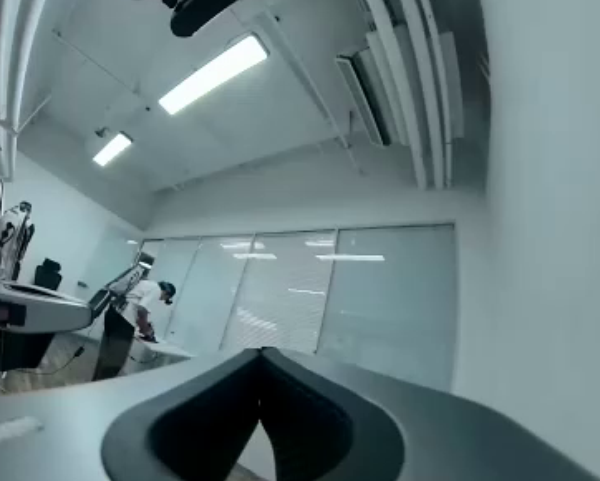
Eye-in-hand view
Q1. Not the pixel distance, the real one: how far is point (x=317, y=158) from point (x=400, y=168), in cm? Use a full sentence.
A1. The segment joining point (x=317, y=158) and point (x=400, y=168) has a length of 106.2 cm.

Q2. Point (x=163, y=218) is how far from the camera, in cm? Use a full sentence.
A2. Relative to the camera, point (x=163, y=218) sits at a depth of 439.2 cm.

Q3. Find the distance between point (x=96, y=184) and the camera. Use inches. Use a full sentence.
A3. In this image, the depth of point (x=96, y=184) is roughly 141.6 in.

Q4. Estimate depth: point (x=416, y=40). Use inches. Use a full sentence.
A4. In this image, the depth of point (x=416, y=40) is roughly 46.5 in.

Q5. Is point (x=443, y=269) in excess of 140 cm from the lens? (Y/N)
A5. Y.

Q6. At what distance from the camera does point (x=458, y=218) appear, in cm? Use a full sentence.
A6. In camera coordinates, point (x=458, y=218) has a depth of 201.5 cm.

